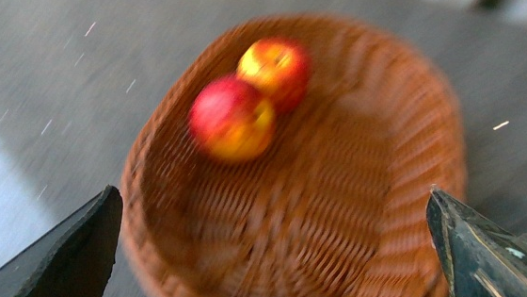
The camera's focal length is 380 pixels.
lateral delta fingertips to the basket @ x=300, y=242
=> Approximately 41 mm to the right.
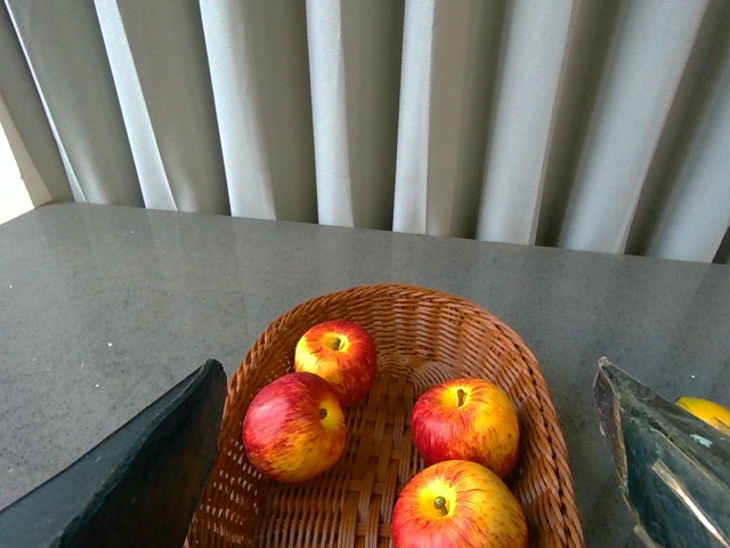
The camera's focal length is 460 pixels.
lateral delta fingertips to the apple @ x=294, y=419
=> Approximately 53 mm to the left.
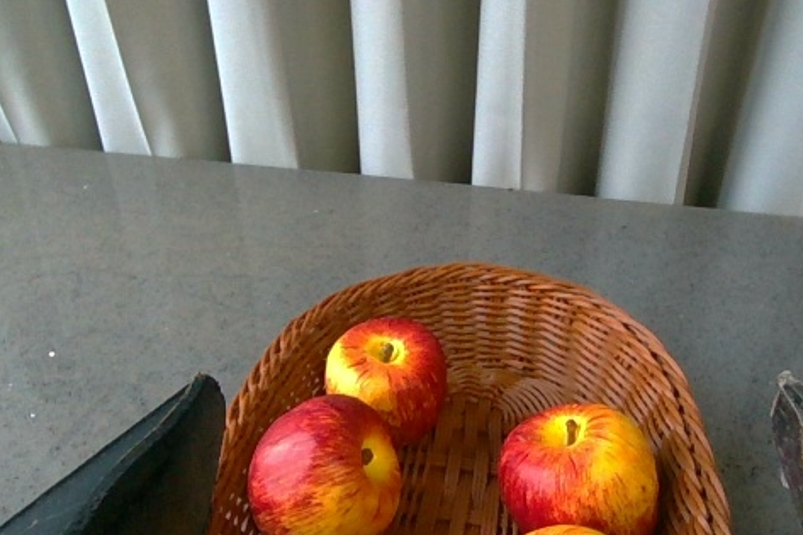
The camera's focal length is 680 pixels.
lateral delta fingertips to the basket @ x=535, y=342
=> Approximately 60 mm to the right.
